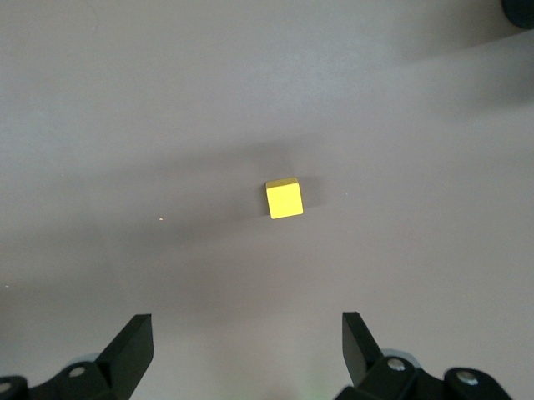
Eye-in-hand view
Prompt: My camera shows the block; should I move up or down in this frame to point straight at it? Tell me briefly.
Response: Up, in the image.

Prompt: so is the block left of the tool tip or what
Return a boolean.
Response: False

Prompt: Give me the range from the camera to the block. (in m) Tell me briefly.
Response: Roughly 0.479 metres.

